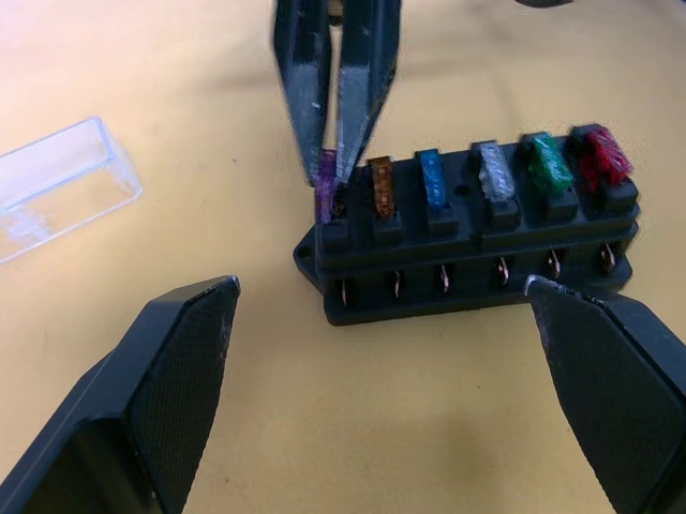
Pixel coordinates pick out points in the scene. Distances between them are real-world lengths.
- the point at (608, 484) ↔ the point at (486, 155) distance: 8.2 cm
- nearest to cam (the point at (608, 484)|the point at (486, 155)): the point at (608, 484)
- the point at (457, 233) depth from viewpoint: 11.5 cm
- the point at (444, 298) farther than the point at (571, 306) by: 3.9 cm
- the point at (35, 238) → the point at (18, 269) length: 1.6 cm
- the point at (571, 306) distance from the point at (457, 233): 3.8 cm
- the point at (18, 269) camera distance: 17.5 cm
